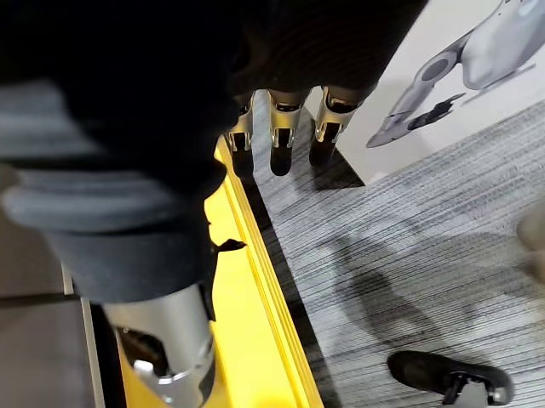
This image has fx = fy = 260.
Query: Are the camera and the point at (316, 42) less than 14 centimetres apart?
Result: yes
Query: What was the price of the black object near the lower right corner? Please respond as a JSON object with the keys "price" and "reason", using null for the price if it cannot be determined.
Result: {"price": null, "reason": "The price of the object cannot be determined from the photo."}
Query: Please report the distance between the lens and the point at (408, 256).
Result: 46.0 centimetres, roughly.
Query: Now find how far the point at (375, 297) is from the point at (408, 256).
Result: 9.5 centimetres or so.
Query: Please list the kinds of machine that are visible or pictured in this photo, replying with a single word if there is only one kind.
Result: Robot
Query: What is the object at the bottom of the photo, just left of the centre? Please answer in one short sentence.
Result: It is a bright yellow object with a long, straight edge, although its exact identity is unclear.
